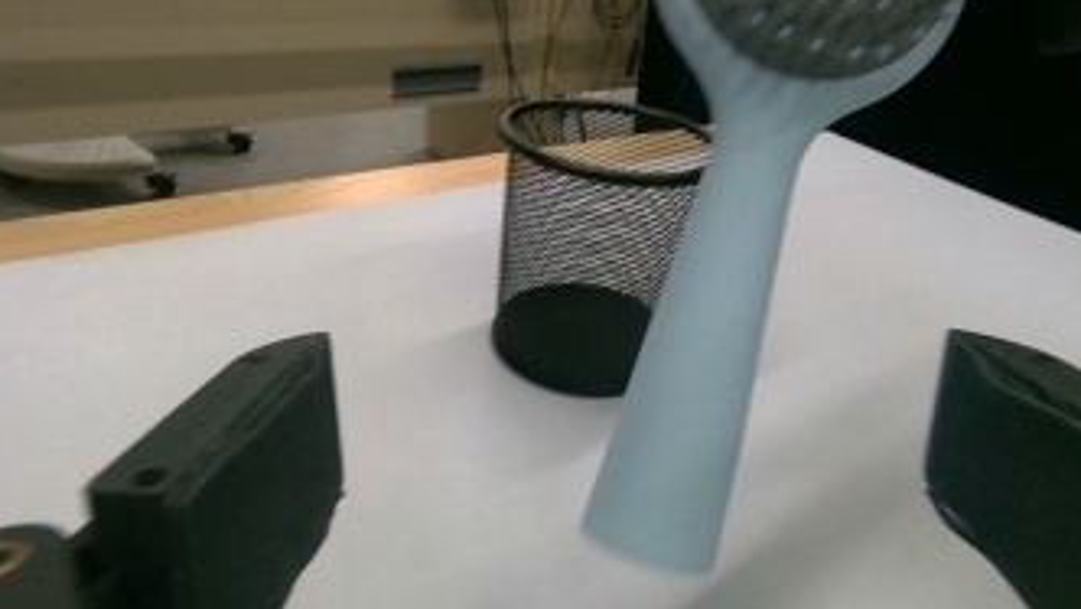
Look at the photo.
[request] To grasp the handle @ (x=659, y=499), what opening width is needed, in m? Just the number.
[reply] 0.024
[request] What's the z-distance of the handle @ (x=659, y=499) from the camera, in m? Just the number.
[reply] 0.147
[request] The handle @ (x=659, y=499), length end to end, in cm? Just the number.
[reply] 10.0
